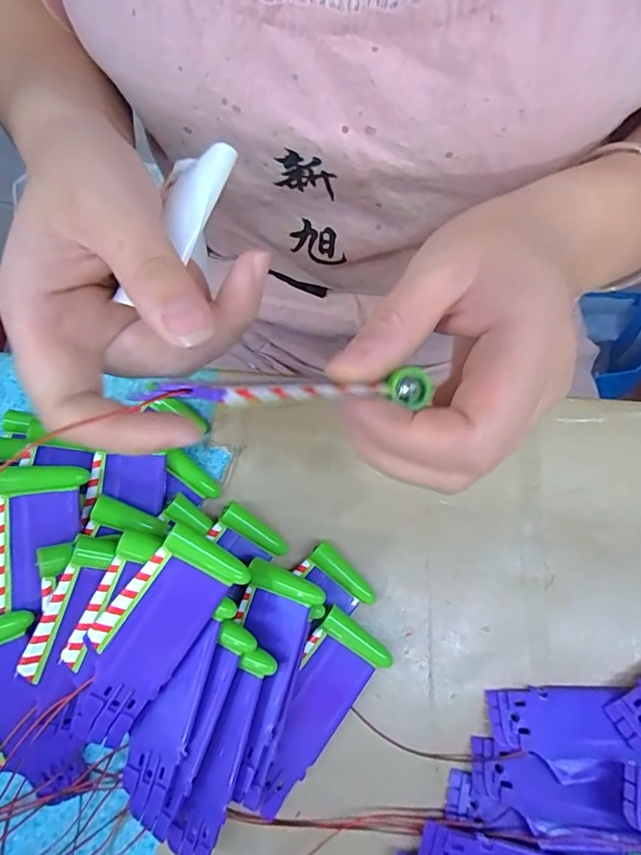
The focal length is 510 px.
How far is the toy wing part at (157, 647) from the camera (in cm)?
21.2
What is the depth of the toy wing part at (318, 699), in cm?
23.2
